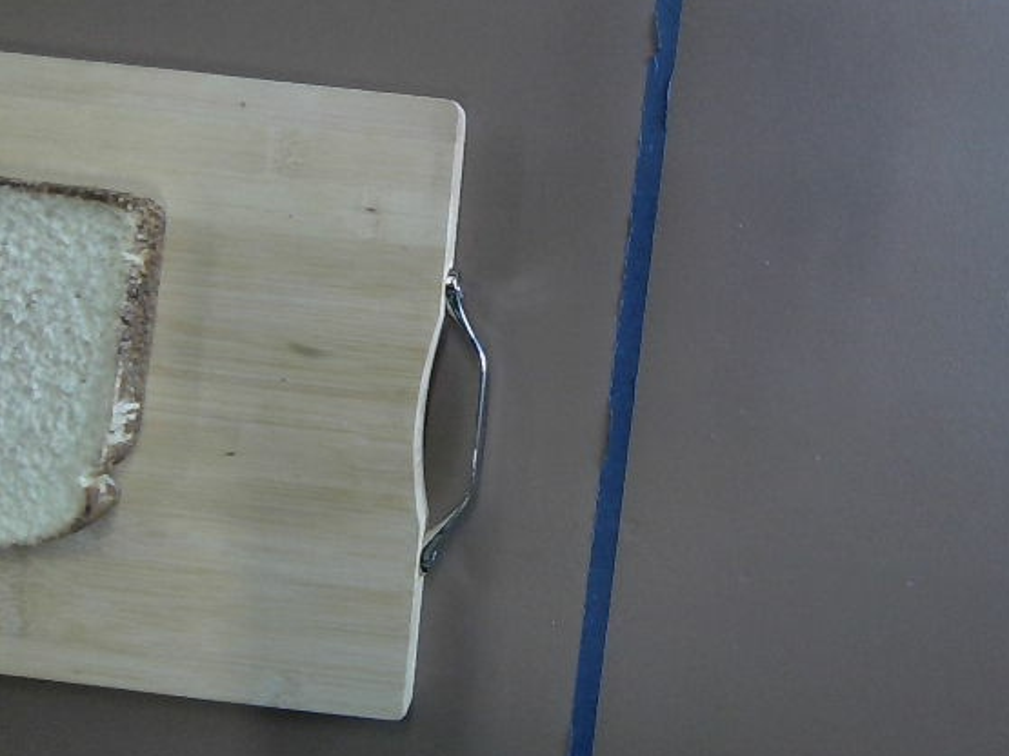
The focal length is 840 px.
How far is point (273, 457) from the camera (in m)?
0.327
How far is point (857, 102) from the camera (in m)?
0.325
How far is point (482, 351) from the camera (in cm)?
33.2
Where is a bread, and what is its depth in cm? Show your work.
Position in the image: (53, 357)
Endpoints: (80, 188), (80, 526)
Span in pixels = 526 - 188 = 338 px
Real span ~ 12.9 cm
Distance from the camera = focal length * real span / span in pixels = 840 * 12.9 / 338 = 32.1 cm
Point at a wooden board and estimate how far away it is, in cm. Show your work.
Position in the image: (291, 257)
Endpoints: (175, 695), (233, 78)
Span in pixels = sqrt((233 - 175)**2 + (695 - 78)**2) = 620 px
Real span ~ 24.4 cm
Distance from the camera = focal length * real span / span in pixels = 840 * 24.4 / 620 = 33.1 cm
